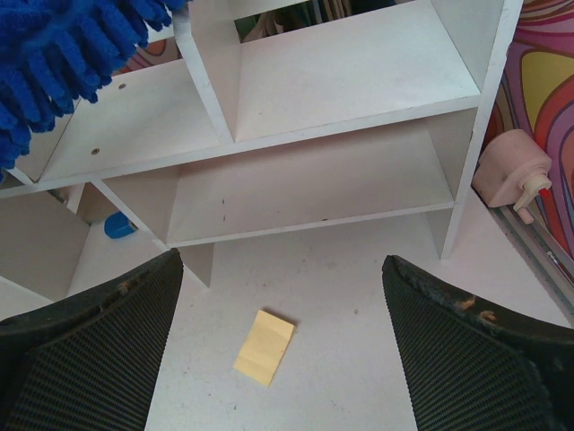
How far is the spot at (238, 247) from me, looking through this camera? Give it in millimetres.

The depth is 528 mm.

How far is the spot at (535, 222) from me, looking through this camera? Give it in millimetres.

The depth is 484 mm.

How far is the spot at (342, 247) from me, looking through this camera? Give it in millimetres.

The depth is 487 mm.

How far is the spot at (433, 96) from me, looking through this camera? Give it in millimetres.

The depth is 254 mm.

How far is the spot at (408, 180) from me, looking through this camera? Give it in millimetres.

The depth is 374 mm.

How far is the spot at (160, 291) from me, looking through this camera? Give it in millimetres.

The depth is 124 mm.

